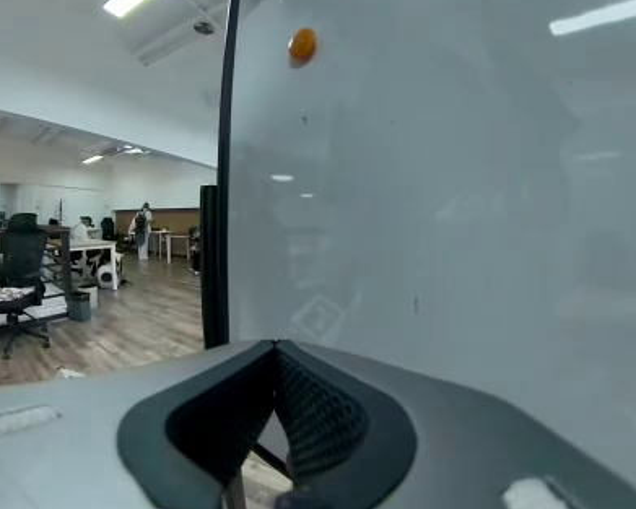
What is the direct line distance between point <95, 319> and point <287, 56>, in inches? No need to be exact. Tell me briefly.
Best guess: 121 in.
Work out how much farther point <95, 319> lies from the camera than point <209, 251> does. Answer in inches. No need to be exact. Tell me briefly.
67 in behind.
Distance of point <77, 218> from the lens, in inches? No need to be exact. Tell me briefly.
Somewhere near 125 in.
